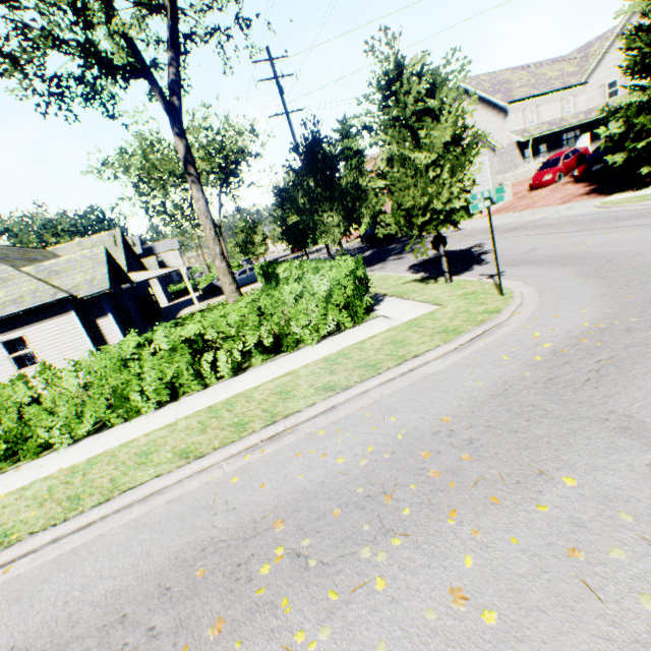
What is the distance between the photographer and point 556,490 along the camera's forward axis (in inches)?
120

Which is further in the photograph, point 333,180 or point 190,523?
point 333,180

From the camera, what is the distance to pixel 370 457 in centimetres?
421

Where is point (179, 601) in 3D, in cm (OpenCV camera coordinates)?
(-141, 266, 314)

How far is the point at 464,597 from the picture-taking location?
97.2 inches

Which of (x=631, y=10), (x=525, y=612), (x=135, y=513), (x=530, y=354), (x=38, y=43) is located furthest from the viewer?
(x=631, y=10)

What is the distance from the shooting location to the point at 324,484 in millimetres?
4000

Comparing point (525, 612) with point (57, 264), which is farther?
point (57, 264)

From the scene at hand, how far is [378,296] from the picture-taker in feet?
37.6

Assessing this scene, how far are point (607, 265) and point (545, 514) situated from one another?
7609mm

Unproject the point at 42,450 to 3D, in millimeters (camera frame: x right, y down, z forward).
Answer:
(-6235, 2742, 7164)

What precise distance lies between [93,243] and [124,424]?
25.3 meters

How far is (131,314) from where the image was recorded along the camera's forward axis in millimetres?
18859

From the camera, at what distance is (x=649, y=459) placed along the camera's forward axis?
3.05 meters

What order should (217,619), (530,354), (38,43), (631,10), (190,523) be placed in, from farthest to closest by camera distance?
(631,10) > (38,43) > (530,354) > (190,523) > (217,619)

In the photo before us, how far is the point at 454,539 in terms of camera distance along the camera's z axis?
2900 millimetres

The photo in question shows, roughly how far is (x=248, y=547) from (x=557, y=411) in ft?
12.9

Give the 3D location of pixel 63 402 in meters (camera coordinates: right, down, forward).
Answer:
(-5.71, 1.68, 7.10)

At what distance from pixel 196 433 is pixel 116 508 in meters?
1.57

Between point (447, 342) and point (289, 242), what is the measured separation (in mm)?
19349

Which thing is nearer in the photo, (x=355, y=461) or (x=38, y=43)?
(x=355, y=461)

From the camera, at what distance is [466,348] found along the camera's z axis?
6.19 metres

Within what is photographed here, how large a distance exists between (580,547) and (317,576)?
7.13ft
